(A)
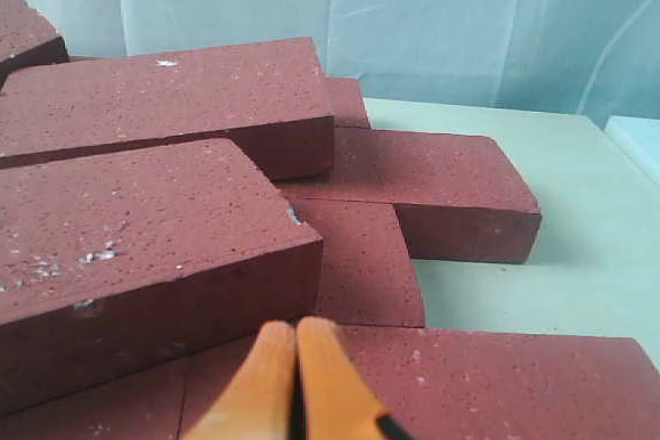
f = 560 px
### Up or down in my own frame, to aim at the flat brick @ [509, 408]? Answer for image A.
Shift down.

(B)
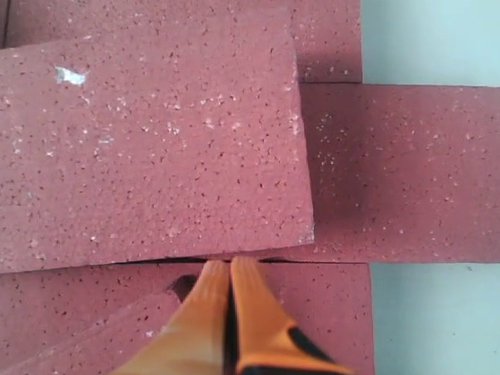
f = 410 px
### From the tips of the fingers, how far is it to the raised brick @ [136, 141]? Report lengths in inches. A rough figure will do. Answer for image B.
My estimate: 4 inches.

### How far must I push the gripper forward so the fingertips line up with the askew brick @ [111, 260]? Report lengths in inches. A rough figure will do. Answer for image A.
5 inches along the approach axis.

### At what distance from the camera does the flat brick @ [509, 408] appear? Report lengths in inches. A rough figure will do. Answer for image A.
Maybe 10 inches.

